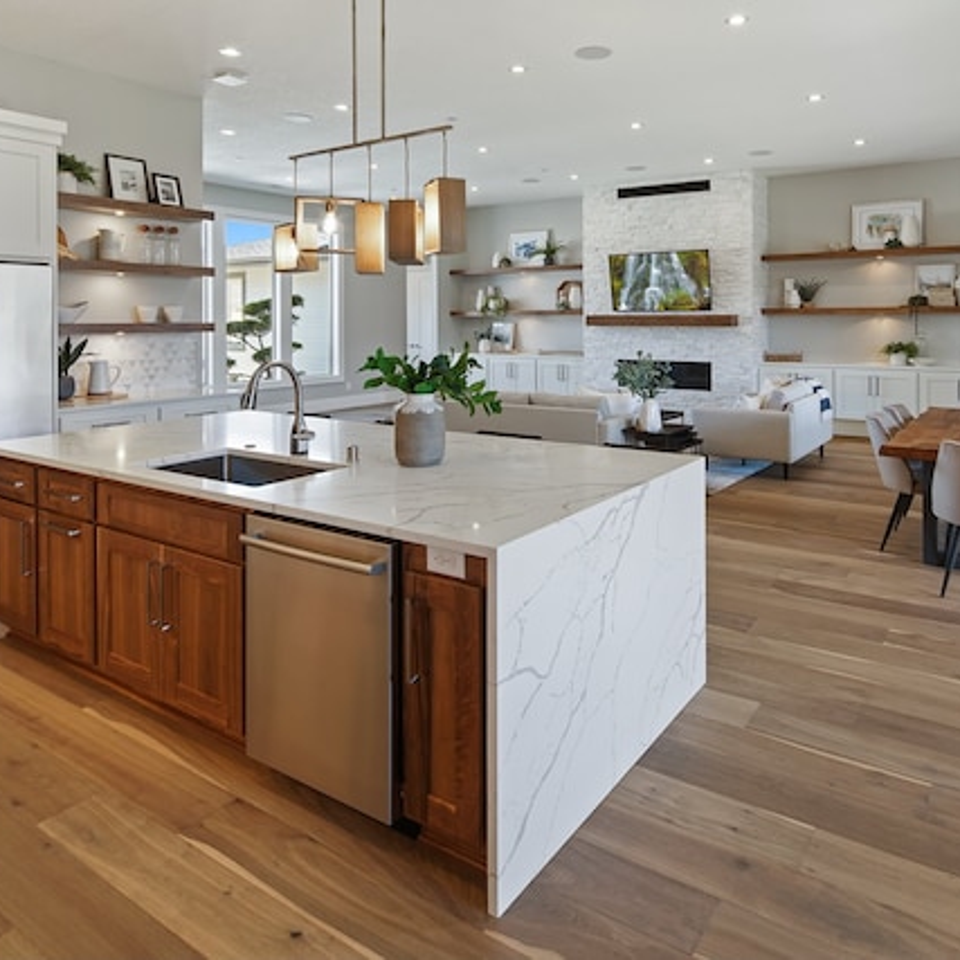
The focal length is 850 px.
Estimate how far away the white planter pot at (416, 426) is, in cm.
295.5
